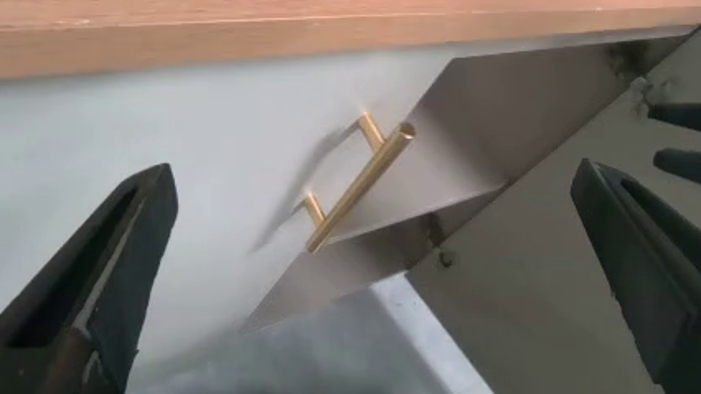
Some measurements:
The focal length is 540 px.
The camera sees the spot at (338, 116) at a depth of 31.9 cm.
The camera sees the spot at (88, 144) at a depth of 22.6 cm.
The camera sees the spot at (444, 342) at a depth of 106.6 cm.
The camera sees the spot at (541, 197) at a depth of 71.8 cm.
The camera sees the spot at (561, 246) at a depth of 72.2 cm.
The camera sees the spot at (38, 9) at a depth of 14.0 cm.
